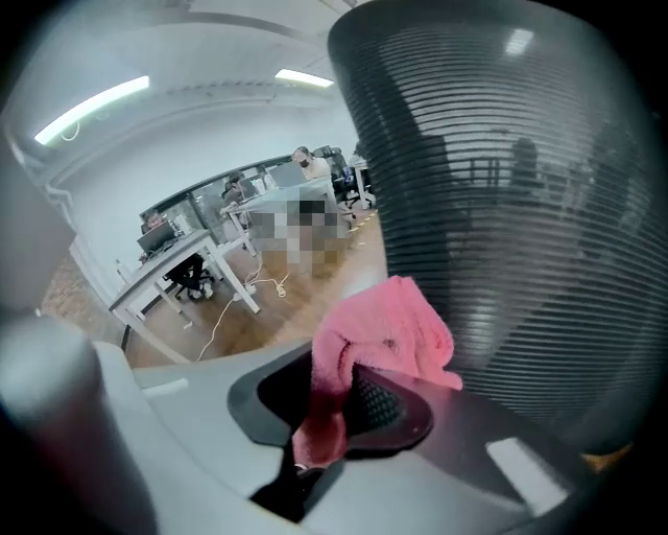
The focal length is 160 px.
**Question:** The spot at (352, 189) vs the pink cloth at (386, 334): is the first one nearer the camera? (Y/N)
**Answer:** N.

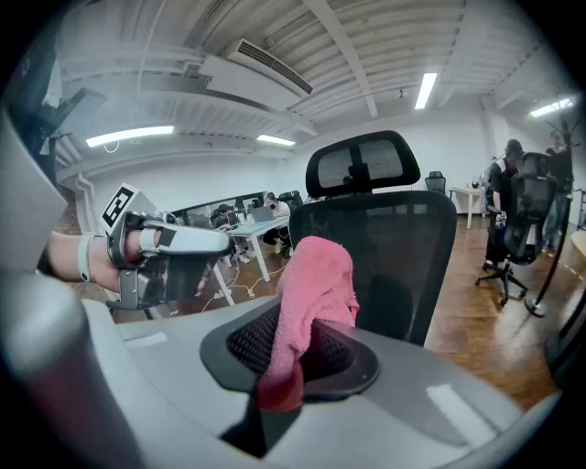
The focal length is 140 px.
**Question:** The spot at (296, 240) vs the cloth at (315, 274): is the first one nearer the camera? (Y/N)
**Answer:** N.

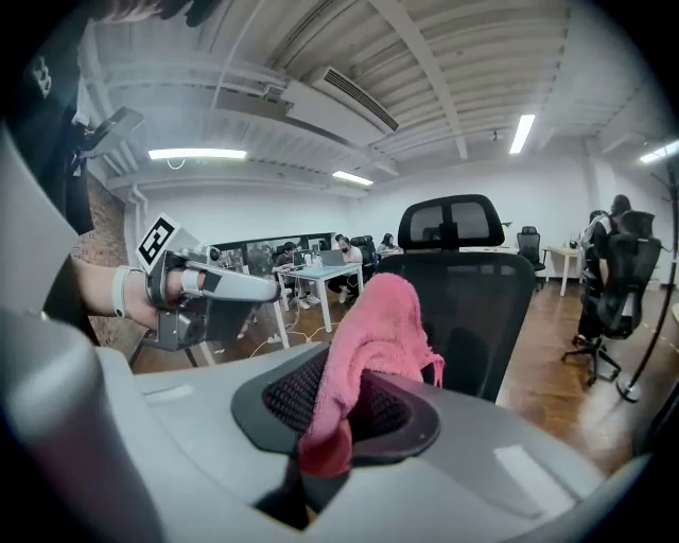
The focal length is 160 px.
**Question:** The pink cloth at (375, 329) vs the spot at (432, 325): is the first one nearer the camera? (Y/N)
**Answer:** Y.

